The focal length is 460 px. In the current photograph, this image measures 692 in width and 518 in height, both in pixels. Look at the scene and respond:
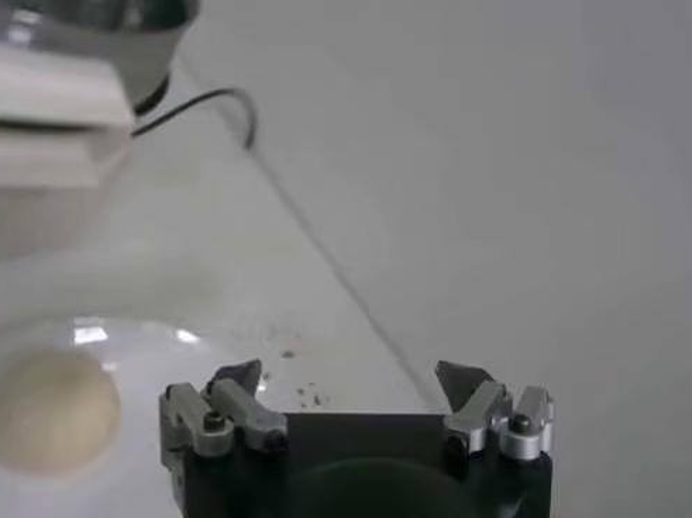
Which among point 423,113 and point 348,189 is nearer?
point 423,113

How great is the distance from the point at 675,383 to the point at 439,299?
0.237 metres

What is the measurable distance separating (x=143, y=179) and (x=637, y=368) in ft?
1.595

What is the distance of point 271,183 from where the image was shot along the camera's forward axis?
52.9 centimetres

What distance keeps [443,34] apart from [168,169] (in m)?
0.327

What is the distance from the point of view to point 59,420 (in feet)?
0.965

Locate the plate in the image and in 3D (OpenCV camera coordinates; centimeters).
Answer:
(157, 345), at (-14.8, 6.8, 35.5)

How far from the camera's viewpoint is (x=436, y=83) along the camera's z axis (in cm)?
51.6

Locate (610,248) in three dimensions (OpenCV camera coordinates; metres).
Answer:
(0.238, -0.009, 0.422)

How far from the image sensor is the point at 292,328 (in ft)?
1.480

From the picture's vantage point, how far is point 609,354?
0.435 m

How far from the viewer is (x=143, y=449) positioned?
31.8cm

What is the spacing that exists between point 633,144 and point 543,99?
9.1 centimetres

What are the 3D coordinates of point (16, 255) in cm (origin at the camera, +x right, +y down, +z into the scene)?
(-24.4, -0.3, 33.0)

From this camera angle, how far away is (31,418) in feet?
0.934

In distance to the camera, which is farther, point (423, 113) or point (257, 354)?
point (423, 113)

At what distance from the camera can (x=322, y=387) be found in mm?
438

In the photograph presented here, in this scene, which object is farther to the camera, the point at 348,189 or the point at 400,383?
the point at 348,189
